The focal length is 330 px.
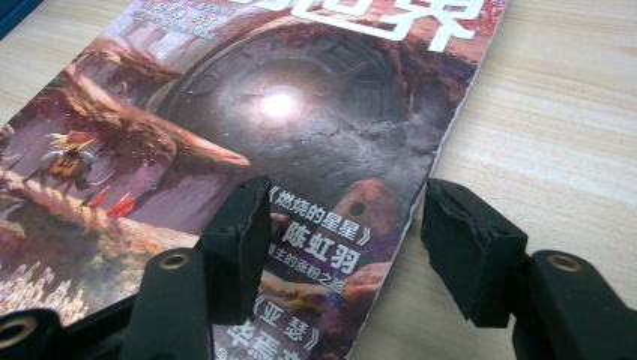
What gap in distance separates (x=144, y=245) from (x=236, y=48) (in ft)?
0.337

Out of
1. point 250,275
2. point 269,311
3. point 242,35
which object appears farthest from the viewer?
point 242,35

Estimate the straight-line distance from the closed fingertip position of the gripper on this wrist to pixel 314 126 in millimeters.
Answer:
28

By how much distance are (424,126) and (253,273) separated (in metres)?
0.070

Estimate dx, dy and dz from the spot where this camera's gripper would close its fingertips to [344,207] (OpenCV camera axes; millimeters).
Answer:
(0, 3, 1)

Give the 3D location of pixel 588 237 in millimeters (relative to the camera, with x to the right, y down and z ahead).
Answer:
(85, 18, 102)

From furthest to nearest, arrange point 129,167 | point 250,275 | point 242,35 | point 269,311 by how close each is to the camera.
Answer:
point 242,35, point 129,167, point 269,311, point 250,275

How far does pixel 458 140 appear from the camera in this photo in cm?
12.3

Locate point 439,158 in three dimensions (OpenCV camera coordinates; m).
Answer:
(0.043, -0.008, 0.116)

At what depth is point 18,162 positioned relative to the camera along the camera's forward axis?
14.3 cm

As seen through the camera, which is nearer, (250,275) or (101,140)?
(250,275)

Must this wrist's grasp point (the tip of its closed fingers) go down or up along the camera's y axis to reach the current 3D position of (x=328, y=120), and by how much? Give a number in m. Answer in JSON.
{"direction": "up", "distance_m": 0.028}

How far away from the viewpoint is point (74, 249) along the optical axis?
0.384 feet

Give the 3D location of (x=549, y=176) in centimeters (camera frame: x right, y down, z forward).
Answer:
(8.0, -0.1, 11.3)

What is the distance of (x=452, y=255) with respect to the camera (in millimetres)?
75

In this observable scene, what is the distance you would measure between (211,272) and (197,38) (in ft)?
0.463

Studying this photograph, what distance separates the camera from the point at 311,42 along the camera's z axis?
0.484ft

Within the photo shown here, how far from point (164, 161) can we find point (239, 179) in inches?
1.39

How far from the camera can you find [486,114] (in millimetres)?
128

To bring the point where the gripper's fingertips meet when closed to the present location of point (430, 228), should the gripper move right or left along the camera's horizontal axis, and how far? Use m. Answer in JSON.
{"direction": "right", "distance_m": 0.021}

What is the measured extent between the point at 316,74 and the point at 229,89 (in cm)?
4.1

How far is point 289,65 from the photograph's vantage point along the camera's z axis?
0.480ft

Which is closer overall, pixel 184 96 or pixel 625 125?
pixel 625 125

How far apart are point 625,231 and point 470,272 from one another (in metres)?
0.071

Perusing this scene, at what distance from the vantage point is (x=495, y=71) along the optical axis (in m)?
0.136

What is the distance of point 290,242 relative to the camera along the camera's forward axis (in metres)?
0.098
